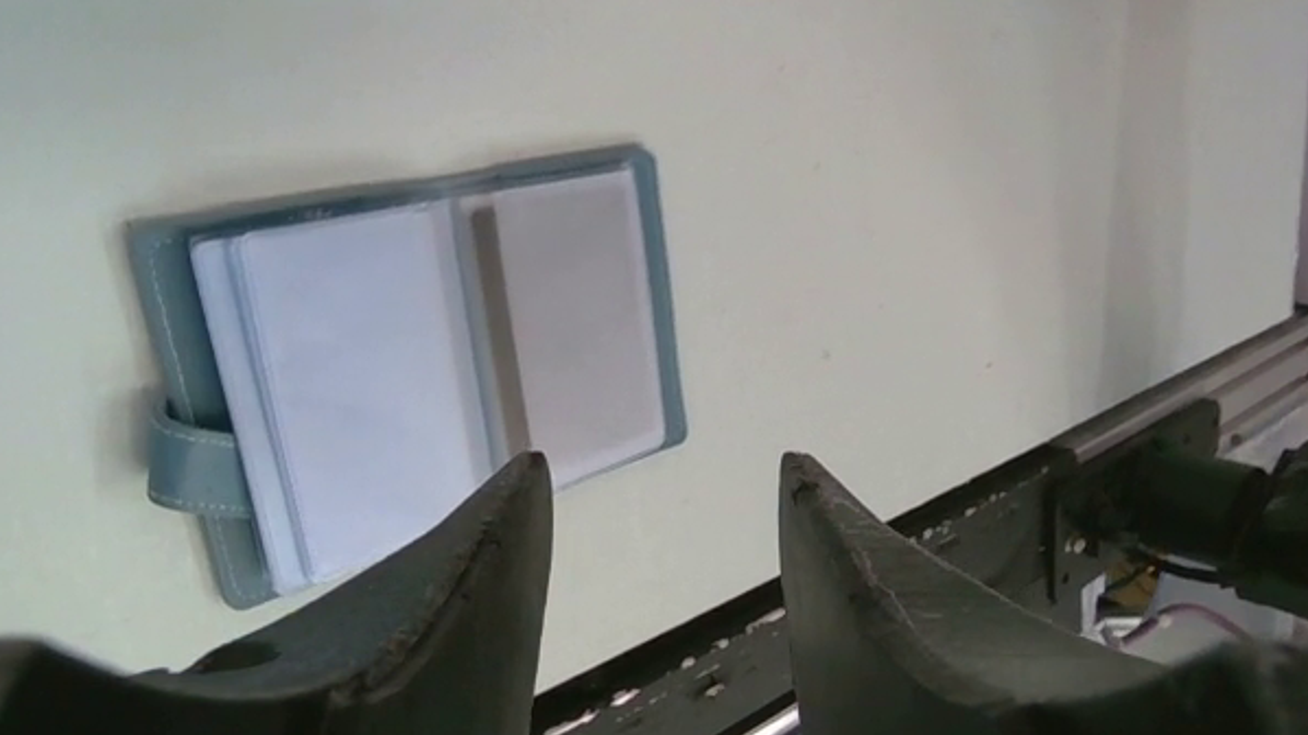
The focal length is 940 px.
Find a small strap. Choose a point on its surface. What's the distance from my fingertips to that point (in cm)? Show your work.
Where the fingertips would meet: at (662, 472), depth ≈ 14.9 cm
Small strap: at (193, 456), depth ≈ 23.0 cm
Forward = object depth − fingertip depth = 23.0 − 14.9 = 8.1 cm
Right of the fingertips ≈ -11.6 cm
Down from the fingertips ≈ 0.6 cm
Distance = √(forward² + right² + down²) = √(8.1² + (-11.6)² + 0.6²) = 14.2 cm
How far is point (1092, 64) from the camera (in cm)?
47.9
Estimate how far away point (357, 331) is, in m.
0.26
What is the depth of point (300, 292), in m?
0.25
